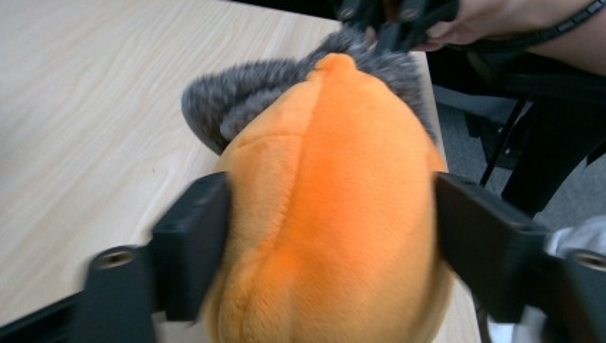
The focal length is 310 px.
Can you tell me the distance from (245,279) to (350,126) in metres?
0.056

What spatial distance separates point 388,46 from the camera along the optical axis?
0.473 feet

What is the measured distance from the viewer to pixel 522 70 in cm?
30.1

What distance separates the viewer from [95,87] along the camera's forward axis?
11.75 inches

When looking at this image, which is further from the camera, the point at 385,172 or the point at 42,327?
the point at 385,172

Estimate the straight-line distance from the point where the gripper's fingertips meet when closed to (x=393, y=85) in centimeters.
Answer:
5.9

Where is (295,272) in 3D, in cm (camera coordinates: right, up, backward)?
(-0.2, -2.5, -7.5)

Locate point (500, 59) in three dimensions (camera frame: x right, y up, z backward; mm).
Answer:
(204, 114, -314)

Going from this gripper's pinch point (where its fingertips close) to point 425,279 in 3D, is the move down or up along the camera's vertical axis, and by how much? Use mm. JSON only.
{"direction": "down", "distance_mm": 22}

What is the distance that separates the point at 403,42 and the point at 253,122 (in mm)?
98

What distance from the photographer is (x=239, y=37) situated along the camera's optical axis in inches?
15.50

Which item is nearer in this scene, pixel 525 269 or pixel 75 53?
pixel 525 269

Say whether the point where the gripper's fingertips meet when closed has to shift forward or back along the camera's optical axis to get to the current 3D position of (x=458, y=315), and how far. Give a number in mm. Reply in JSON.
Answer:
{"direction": "forward", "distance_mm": 76}

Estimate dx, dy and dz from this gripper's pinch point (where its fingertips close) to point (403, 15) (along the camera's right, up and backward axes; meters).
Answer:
(0.040, 0.084, -0.040)

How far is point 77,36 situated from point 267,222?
1.345 feet

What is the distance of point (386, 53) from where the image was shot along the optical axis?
0.143 meters

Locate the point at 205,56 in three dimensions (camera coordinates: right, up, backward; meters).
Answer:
(-0.111, 0.132, -0.357)

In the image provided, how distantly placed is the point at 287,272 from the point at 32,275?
7.47 inches

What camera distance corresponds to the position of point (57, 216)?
0.206 m

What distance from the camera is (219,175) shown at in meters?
0.093

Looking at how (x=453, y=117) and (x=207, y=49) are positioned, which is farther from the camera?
(x=453, y=117)

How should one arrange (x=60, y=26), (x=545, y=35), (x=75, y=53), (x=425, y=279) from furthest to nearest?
(x=60, y=26) > (x=75, y=53) > (x=545, y=35) > (x=425, y=279)

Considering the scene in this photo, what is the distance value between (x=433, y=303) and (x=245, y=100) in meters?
0.112

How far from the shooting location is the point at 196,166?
24.7 centimetres

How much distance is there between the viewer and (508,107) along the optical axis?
4.403 feet

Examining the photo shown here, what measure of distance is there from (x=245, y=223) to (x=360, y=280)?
0.036 m

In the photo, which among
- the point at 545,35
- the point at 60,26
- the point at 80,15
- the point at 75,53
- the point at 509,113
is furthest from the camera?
the point at 509,113
